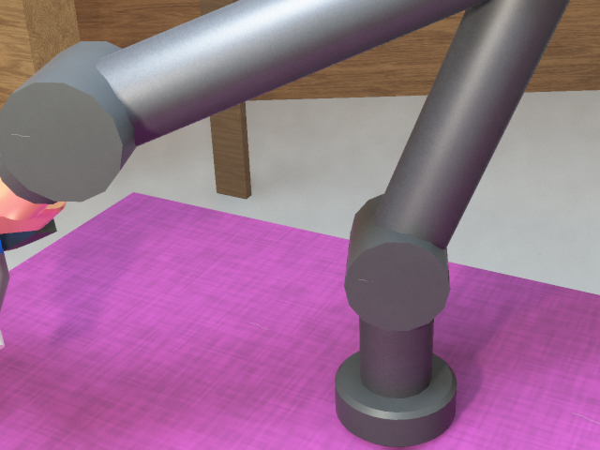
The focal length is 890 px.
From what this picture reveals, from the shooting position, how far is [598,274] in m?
2.532

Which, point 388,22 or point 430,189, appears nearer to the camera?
point 388,22

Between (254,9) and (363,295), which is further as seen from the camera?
(363,295)

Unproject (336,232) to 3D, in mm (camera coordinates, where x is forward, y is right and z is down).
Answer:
(2811, 114, 25)

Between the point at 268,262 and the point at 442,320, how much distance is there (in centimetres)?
21.1

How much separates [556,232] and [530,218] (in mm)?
115

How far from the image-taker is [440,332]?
84.5cm

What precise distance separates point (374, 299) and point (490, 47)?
0.198 m

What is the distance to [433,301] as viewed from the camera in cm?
64.6

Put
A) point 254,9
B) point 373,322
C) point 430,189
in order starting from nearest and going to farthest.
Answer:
1. point 254,9
2. point 430,189
3. point 373,322

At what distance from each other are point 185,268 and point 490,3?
51.0 cm

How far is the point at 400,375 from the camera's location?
69.5 centimetres

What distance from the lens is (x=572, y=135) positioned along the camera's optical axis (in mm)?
3447

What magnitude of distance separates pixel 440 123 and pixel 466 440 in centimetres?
26.7

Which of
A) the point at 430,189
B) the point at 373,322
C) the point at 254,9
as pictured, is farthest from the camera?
the point at 373,322

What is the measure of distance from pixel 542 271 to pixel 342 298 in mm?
1778

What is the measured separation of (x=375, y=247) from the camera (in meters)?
0.630

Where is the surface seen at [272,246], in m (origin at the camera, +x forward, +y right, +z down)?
(1.007, -0.031, 0.024)

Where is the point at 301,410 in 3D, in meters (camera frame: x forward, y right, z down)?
(0.751, 0.001, 0.156)

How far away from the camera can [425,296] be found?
0.645 metres

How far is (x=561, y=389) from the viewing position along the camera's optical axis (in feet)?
2.503

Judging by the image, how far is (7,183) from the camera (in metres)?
0.582

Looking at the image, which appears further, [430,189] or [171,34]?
[430,189]
